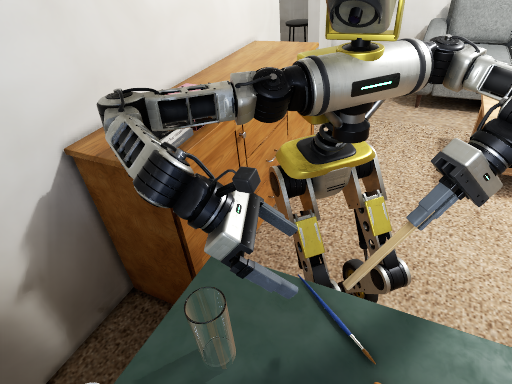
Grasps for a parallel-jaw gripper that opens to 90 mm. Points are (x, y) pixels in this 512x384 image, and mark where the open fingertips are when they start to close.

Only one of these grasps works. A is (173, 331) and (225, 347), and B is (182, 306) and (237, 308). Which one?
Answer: B

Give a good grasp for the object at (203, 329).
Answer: [[181, 325], [234, 306]]

